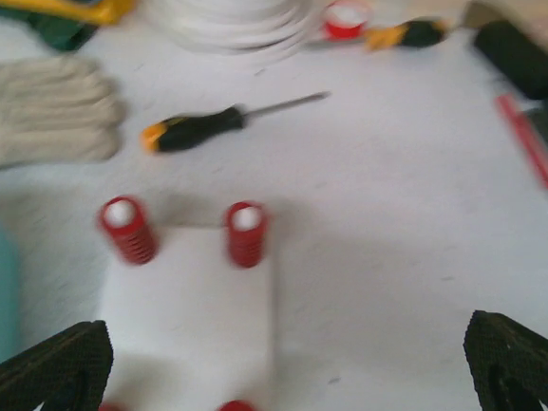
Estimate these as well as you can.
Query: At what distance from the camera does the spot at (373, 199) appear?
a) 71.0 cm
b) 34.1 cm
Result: b
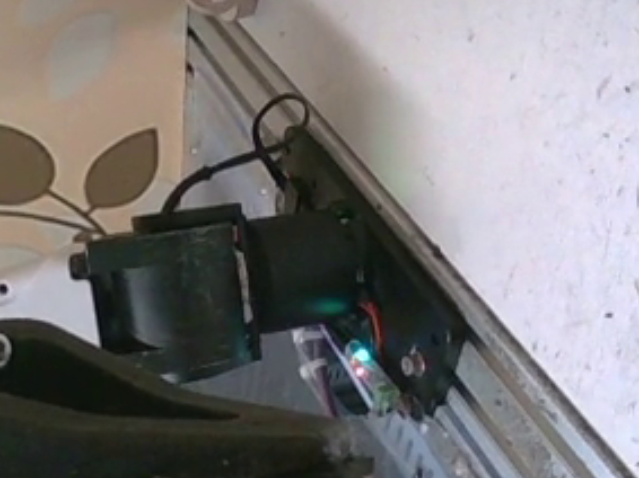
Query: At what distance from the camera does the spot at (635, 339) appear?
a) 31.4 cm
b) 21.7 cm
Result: a
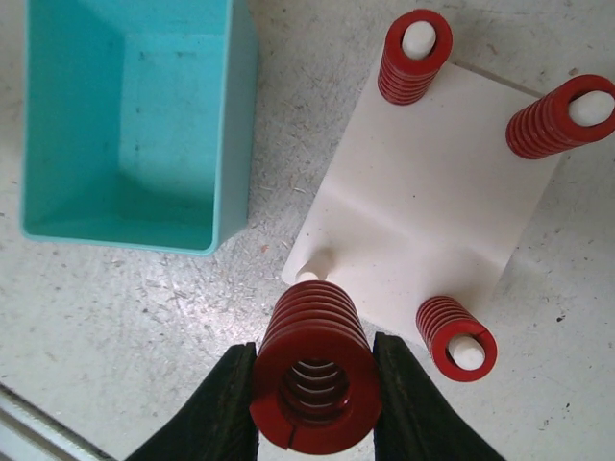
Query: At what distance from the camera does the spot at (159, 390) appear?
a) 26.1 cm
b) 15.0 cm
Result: a
